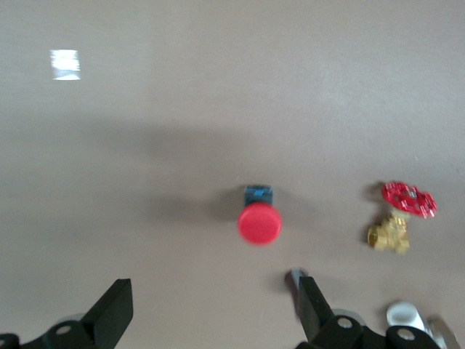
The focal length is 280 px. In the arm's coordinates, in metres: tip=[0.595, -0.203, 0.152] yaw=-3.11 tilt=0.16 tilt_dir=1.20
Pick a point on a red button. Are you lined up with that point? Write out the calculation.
Red button: pixel (259, 222)
Where the gripper would land: (234, 200)
Gap right in the image ≈ 0.027 m
Gap up in the image ≈ 0.004 m
Image right, in the arm's axes = (cos(yaw), sin(yaw)) = (cos(-3.11), sin(-3.11)) = (-1.000, -0.032)
Image up, in the arm's axes = (-sin(yaw), cos(yaw)) = (0.032, -1.000)
Move = gap right * image right + gap up * image up = 0.027 * (-1.000, -0.032) + 0.004 * (0.032, -1.000) = (-0.027, -0.005) m
Goal = tip + move = (0.595, -0.203) + (-0.027, -0.005) = (0.568, -0.208) m
Length of the move = sqrt((-0.027)^2 + (-0.005)^2) = 0.027 m
Lined up (within 0.02 m)? 0.027 >= 0.02, so no
